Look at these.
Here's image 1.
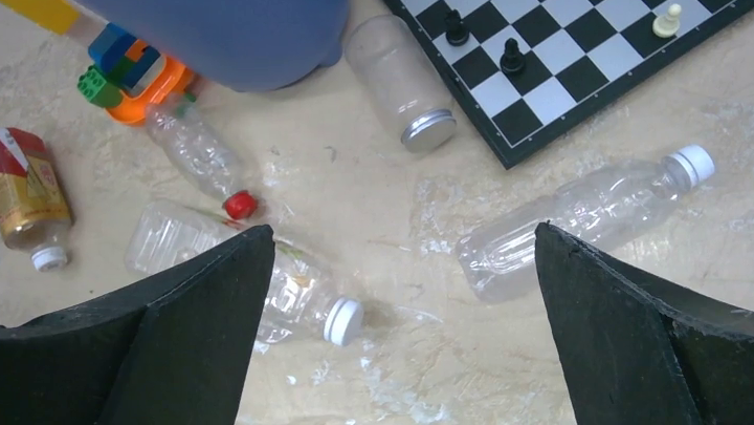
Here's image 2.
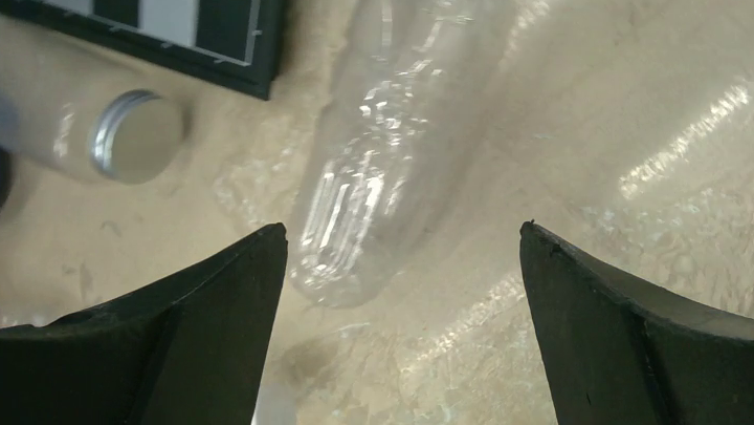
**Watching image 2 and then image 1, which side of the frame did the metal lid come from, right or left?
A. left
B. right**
A

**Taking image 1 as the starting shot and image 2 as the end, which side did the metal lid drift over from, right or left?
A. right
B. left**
A

